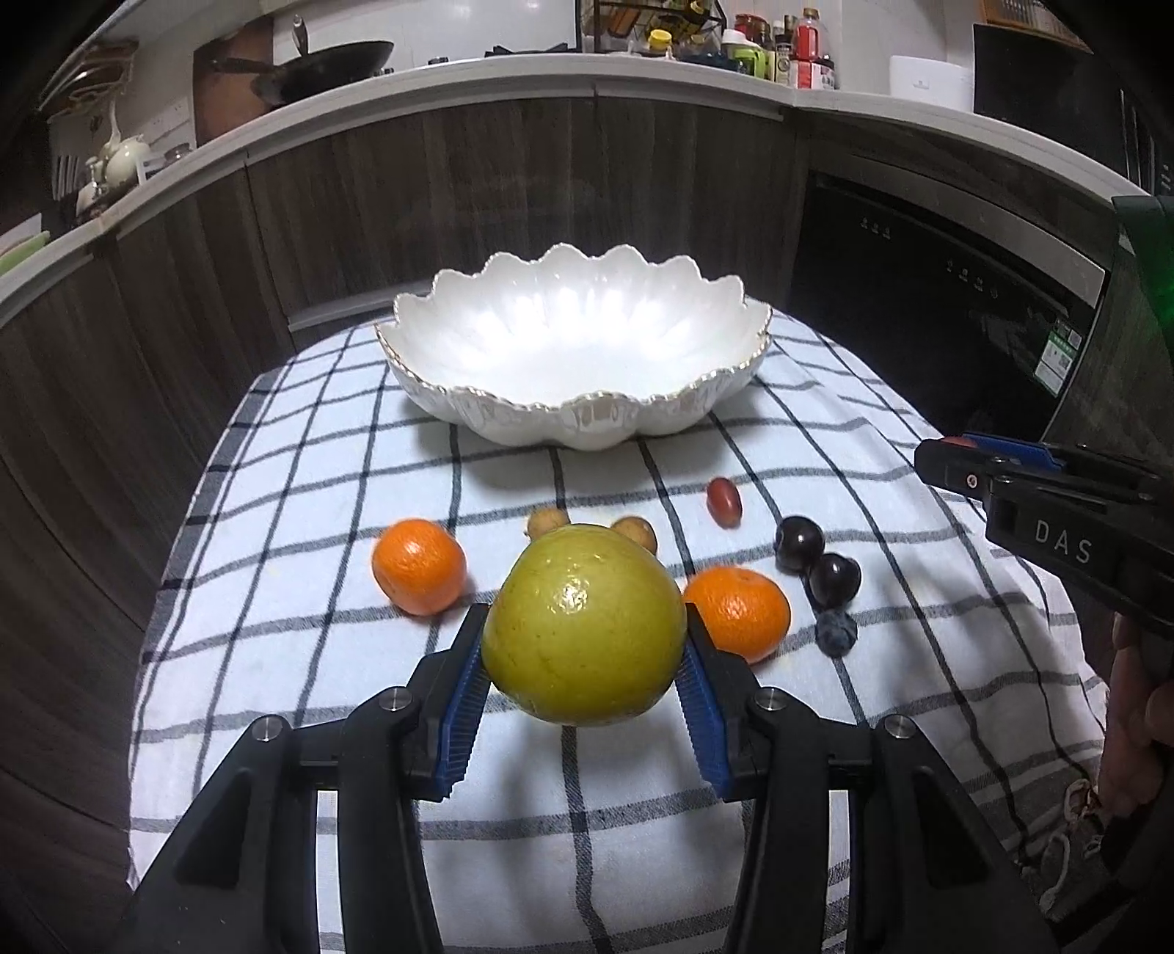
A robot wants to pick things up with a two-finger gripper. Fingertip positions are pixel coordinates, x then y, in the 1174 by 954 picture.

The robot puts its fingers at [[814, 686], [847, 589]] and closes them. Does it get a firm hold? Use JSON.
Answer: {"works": false, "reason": "blocked"}

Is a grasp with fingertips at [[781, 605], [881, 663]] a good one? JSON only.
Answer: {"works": true}

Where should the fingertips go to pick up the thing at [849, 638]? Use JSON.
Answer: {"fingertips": [[804, 645], [864, 627]]}

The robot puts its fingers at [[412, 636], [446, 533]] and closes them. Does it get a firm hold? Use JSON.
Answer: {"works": true}

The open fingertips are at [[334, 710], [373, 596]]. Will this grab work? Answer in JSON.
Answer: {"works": false, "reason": "finger_hits_object"}

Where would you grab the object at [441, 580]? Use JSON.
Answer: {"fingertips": [[368, 611], [486, 551]]}

